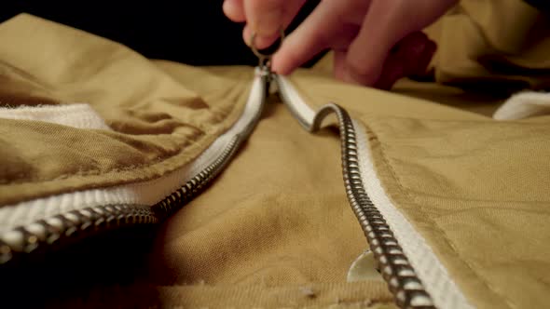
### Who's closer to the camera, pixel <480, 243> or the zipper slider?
Pixel <480, 243>.

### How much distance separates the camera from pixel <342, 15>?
11.1 inches.

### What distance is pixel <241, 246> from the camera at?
6.8 inches.

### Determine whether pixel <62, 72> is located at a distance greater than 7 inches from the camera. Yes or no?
Yes.

